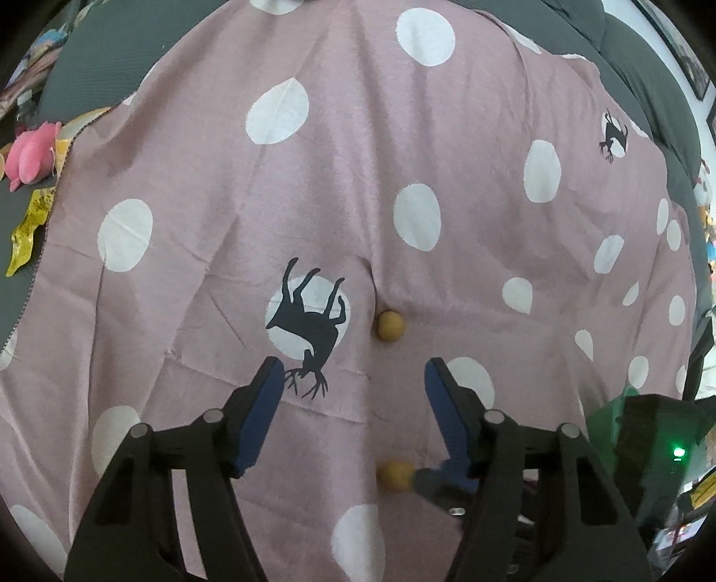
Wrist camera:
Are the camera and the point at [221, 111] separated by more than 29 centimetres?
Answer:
No
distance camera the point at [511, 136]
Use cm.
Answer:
21.7 centimetres
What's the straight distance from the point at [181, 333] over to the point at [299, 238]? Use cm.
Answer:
12.0 centimetres
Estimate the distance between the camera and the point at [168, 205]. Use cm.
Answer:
19.1 centimetres
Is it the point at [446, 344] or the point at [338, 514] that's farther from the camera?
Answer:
The point at [446, 344]
